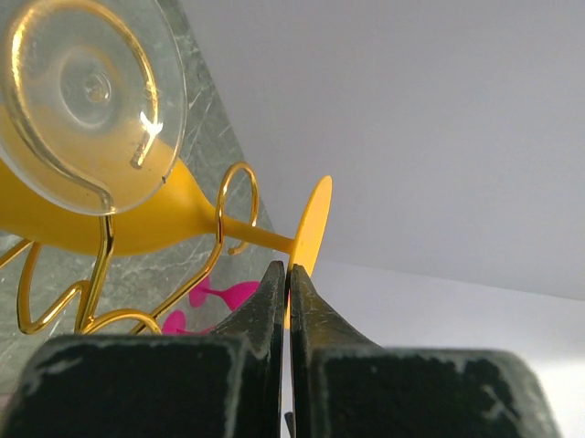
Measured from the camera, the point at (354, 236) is 100.1 centimetres away.
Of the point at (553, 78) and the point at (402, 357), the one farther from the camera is the point at (553, 78).
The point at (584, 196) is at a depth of 65.1 centimetres.
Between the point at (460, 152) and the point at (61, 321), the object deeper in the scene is the point at (460, 152).
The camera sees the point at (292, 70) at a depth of 62.5 centimetres.
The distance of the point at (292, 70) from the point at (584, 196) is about 58.0 centimetres.
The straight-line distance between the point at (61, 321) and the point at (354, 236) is 73.1 centimetres.
